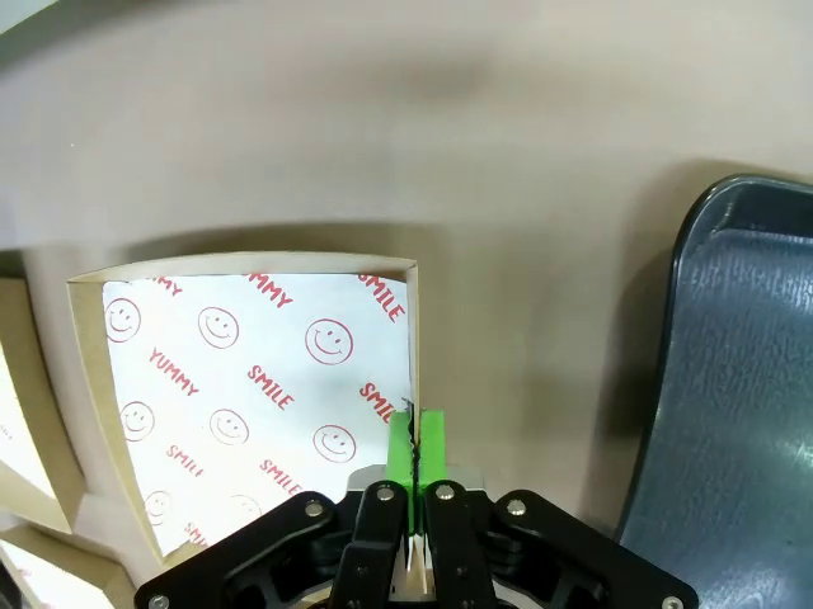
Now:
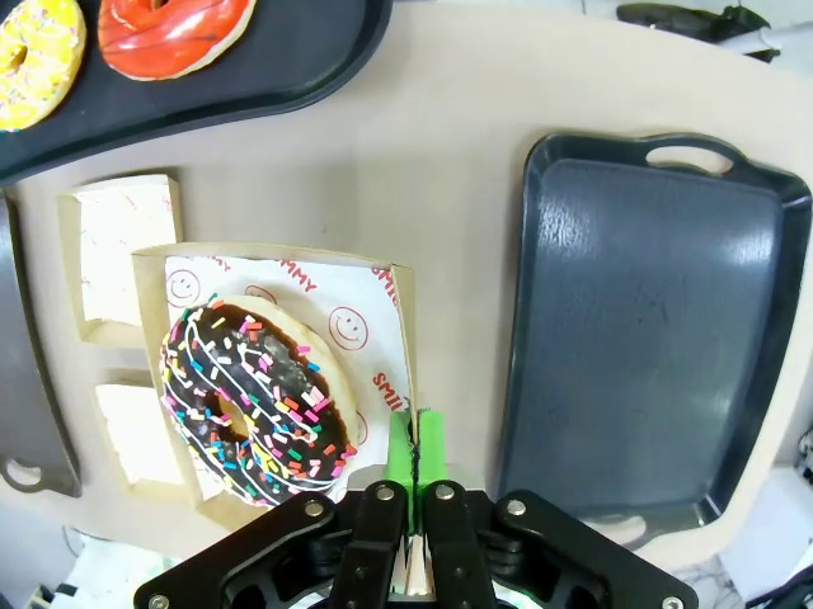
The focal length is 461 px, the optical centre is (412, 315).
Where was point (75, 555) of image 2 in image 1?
out of view
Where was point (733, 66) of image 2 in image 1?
out of view
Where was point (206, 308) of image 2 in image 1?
moved
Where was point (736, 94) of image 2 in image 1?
out of view
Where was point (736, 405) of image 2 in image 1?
out of view
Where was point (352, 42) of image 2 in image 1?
out of view
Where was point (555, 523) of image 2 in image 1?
on the gripper
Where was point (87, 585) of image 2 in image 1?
out of view
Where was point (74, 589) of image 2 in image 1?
out of view
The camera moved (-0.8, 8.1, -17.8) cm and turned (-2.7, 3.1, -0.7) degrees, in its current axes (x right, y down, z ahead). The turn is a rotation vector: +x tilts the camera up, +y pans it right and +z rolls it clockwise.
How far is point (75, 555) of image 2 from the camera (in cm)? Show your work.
In image 1: out of view, so can't triangulate
Estimated depth ≈ 60.4 cm
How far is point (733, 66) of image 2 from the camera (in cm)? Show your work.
In image 1: out of view, so can't triangulate
Estimated depth ≈ 27.6 cm
